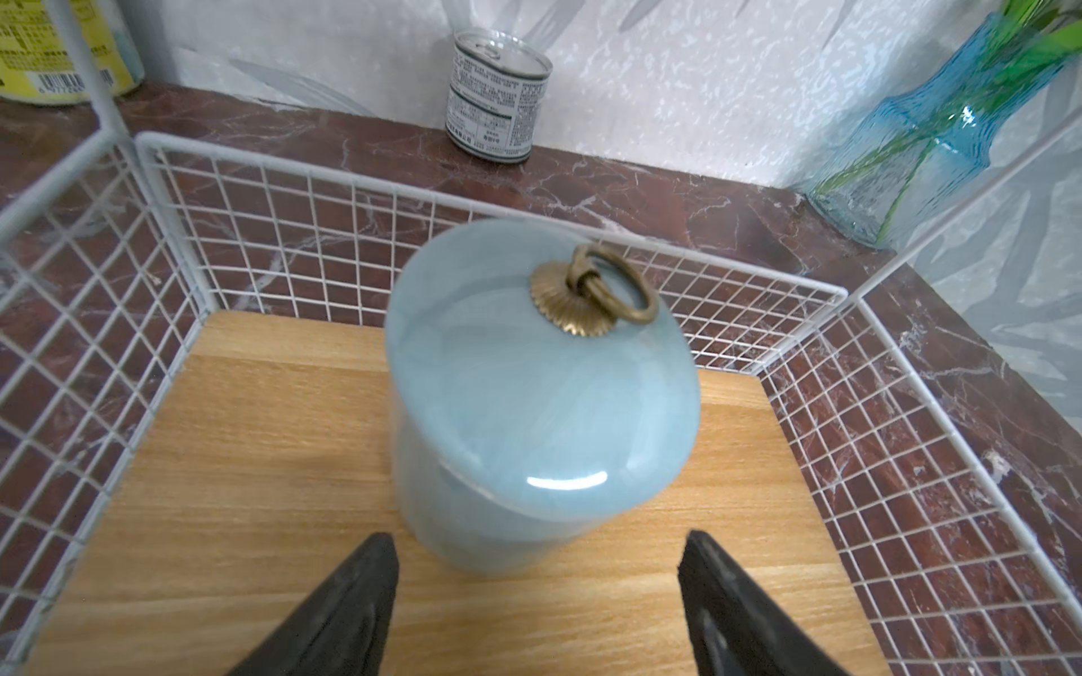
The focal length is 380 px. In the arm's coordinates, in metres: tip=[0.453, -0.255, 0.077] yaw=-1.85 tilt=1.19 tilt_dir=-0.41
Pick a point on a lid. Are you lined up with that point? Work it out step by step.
Lid: pixel (558, 418)
Going straight down, the gripper lands at: (539, 550)
Error right in the image ≈ -0.009 m, after correcting for the viewing angle (in raw pixels, the point is right of the landing spot)
Error up in the image ≈ 0.011 m
Image right, in the arm's axes = (cos(yaw), sin(yaw)) = (cos(-1.85), sin(-1.85)) = (-0.276, -0.961)
Image up, in the arm's axes = (-sin(yaw), cos(yaw)) = (0.961, -0.276)
Move = error right × image right + error up × image up = -0.009 × (-0.276, -0.961) + 0.011 × (0.961, -0.276) = (0.013, 0.006) m
Target = tip + move = (0.453, -0.255) + (0.013, 0.006) = (0.466, -0.249) m
Distance to move = √(0.013² + 0.006²) = 0.014 m
Lined up (within 0.02 m)? 0.014 < 0.02, so yes
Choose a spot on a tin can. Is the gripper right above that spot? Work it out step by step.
Tin can: pixel (501, 71)
Going straight down, the gripper lands at: (539, 550)
Error right in the image ≈ -0.029 m
Error up in the image ≈ 0.278 m
Image right, in the arm's axes = (cos(yaw), sin(yaw)) = (cos(-1.85), sin(-1.85)) = (-0.276, -0.961)
Image up, in the arm's axes = (-sin(yaw), cos(yaw)) = (0.961, -0.276)
Move = error right × image right + error up × image up = -0.029 × (-0.276, -0.961) + 0.278 × (0.961, -0.276) = (0.275, -0.049) m
Target = tip + move = (0.453, -0.255) + (0.275, -0.049) = (0.728, -0.304) m
Distance to move = √(0.275² + (-0.049)²) = 0.279 m
Lined up (within 0.02 m)? 0.279 ≥ 0.02, so no
